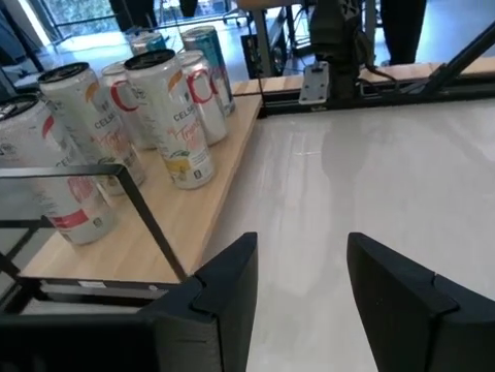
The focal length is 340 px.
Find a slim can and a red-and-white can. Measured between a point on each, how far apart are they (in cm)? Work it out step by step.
Slim can: at (196, 67), depth ~ 42.7 cm
Red-and-white can: at (116, 83), depth ~ 44.3 cm
Difference in the image plane ~ 11.2 cm
Depth difference = 44.3 - 42.7 = 1.6 cm
Total distance = sqrt(difference in the image plane**2 + depth difference**2) = sqrt(11.2**2 + 1.6**2) = 11.3 cm
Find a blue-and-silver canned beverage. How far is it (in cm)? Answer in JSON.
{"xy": [200, 36], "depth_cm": 47.5}
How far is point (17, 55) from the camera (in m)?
3.421
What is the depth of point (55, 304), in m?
0.375
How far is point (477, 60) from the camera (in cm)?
63.1
